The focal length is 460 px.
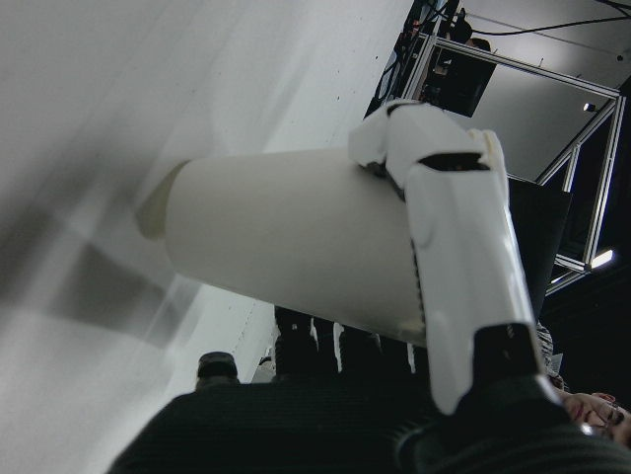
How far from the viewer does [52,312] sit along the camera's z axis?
146 millimetres

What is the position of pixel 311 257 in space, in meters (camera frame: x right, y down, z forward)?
(-0.002, 0.005, 0.136)

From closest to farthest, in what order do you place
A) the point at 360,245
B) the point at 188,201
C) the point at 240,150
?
the point at 360,245, the point at 188,201, the point at 240,150

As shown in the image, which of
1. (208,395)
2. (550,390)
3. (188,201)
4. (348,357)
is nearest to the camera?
(550,390)

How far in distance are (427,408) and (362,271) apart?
1.97 inches

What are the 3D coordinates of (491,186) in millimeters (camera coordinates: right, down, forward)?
(33, -10, 87)

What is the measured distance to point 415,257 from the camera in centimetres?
9.2

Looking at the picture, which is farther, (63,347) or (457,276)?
(63,347)

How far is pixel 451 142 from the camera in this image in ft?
0.310

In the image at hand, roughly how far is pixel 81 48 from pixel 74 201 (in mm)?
44

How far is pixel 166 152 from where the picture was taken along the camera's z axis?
0.175 metres

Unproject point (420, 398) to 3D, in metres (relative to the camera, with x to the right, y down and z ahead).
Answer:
(0.021, 0.031, 0.091)

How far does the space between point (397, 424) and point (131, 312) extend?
0.146 m

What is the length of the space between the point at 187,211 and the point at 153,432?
82 mm

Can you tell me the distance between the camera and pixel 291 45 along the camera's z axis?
252 mm

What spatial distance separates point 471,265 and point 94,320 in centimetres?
14.5

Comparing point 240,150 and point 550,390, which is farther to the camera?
point 240,150

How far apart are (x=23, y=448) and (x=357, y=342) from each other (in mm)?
123

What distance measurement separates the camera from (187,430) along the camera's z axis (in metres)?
0.088

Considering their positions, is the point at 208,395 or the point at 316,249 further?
the point at 316,249

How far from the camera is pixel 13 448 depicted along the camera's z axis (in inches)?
5.95

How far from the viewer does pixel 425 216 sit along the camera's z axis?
3.49 inches

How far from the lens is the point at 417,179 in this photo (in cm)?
9.2
